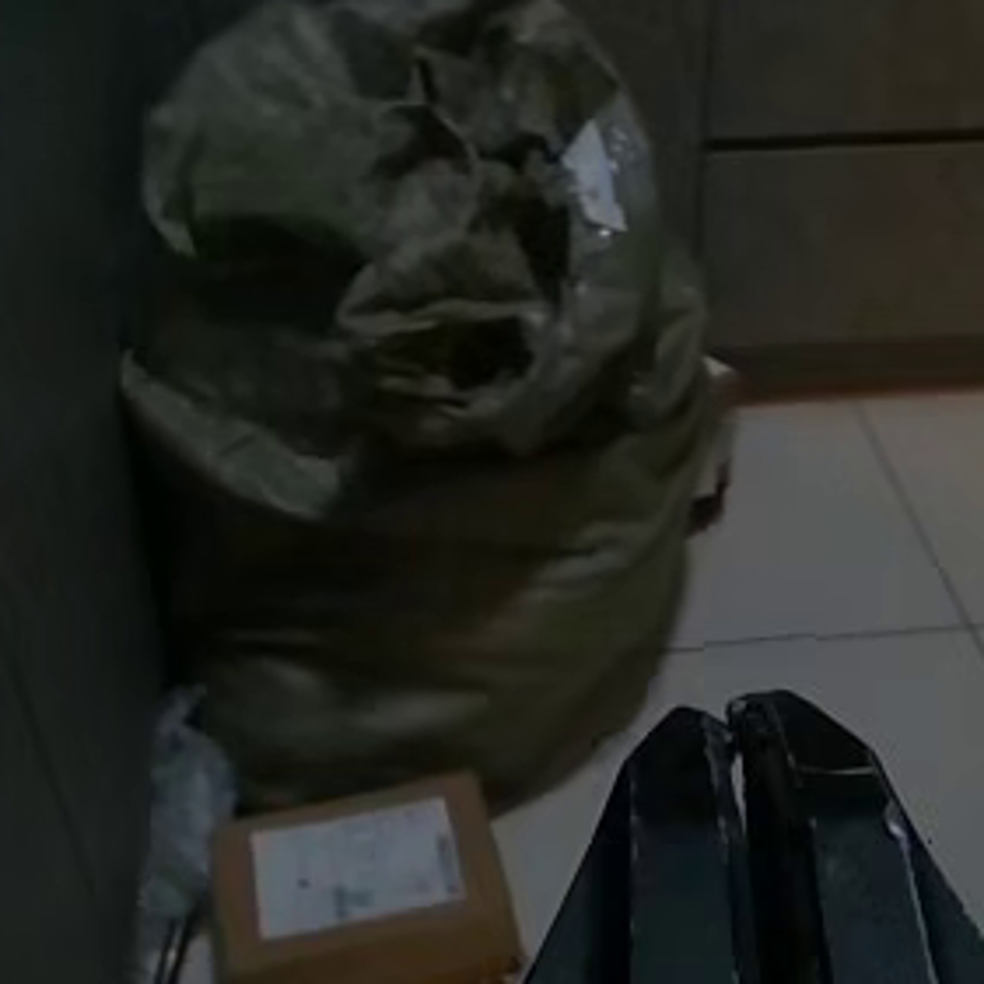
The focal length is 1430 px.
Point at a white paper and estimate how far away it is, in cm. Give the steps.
Position in the image: (376, 863)
Edges: (255, 887), (455, 849)
Size in the image = sqrt((455 - 255)^2 + (887 - 849)^2) = 204 px
Real size ≈ 14.0 cm
Depth = focal length * real size / size in the image = 1430 * 14.0 / 204 = 98.1 cm
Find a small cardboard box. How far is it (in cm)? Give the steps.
Position in the image: (369, 947)
Edges: (219, 974), (513, 910)
Size in the image = sqrt((513 - 219)^2 + (974 - 910)^2) = 301 px
Real size ≈ 19.9 cm
Depth = focal length * real size / size in the image = 1430 * 19.9 / 301 = 94.5 cm
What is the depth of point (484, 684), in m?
1.073
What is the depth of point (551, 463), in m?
1.042
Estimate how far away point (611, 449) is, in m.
1.075
